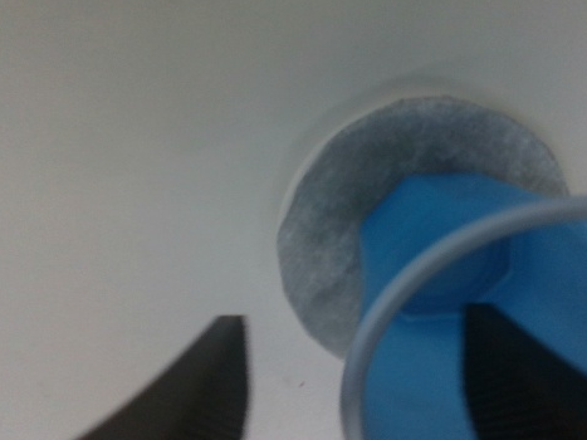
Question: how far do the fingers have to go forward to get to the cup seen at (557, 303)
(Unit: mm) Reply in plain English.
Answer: Approx. 54 millimeters.

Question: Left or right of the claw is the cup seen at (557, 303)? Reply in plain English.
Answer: Right, I think.

